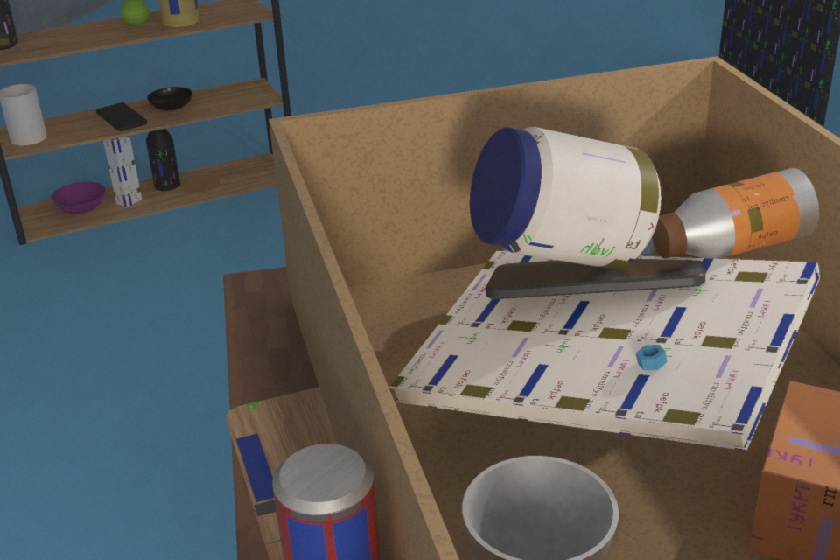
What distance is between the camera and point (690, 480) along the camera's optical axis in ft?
2.401

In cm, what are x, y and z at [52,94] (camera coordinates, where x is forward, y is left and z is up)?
(312.3, 107.3, 54.0)

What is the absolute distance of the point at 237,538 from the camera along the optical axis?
708 mm

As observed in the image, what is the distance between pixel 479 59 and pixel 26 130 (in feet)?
4.713

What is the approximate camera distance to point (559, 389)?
67.9cm

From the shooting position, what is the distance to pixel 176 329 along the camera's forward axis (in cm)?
206.1

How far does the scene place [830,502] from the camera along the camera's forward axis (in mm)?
630

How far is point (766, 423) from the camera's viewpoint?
2.556ft

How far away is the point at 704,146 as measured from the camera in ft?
3.225

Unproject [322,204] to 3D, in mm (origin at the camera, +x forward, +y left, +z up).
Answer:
(910, 83, 64)

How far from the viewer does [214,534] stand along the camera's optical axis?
1594 mm

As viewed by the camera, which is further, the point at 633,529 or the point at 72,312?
the point at 72,312

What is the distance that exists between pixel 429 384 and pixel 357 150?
0.823 feet

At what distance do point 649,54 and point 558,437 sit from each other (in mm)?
2637

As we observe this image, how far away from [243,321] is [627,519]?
38.3cm

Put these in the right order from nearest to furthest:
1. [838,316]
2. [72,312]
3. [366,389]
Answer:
[366,389] < [838,316] < [72,312]

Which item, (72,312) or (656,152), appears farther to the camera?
(72,312)
